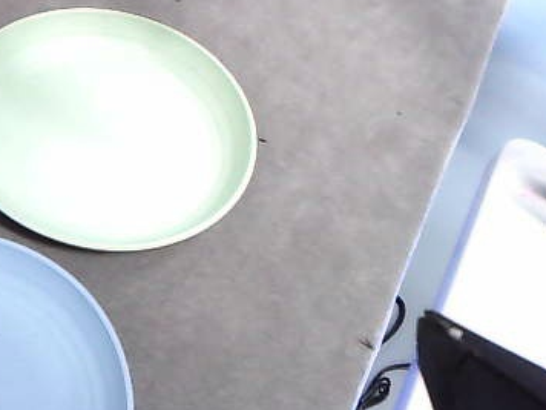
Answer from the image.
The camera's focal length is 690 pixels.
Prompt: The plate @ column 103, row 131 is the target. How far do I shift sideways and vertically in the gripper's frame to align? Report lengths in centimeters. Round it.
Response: left by 6 cm, down by 5 cm

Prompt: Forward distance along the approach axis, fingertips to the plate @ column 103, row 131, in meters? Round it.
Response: 0.35 m

